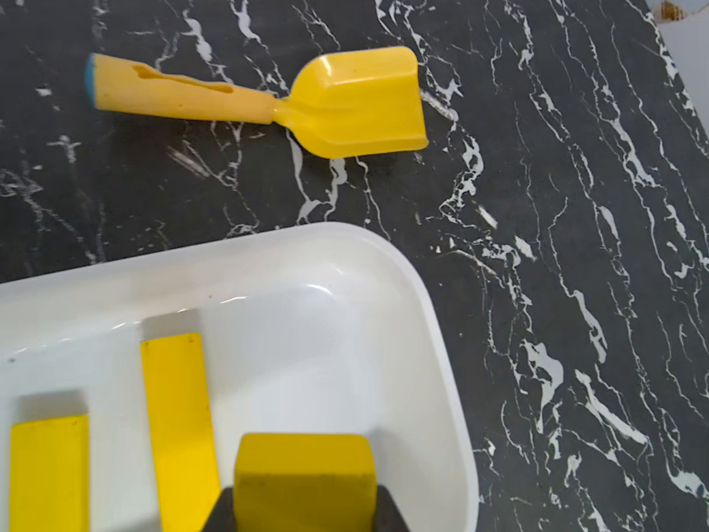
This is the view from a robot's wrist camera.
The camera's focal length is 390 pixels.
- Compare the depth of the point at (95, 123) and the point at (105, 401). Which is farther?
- The point at (95, 123).
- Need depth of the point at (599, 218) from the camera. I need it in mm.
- 329mm.
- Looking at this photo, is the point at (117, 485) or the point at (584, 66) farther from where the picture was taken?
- The point at (584, 66).
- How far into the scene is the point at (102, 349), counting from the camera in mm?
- 185mm.
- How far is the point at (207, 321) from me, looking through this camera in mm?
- 206mm.
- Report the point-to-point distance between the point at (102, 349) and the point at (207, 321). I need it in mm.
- 54mm.
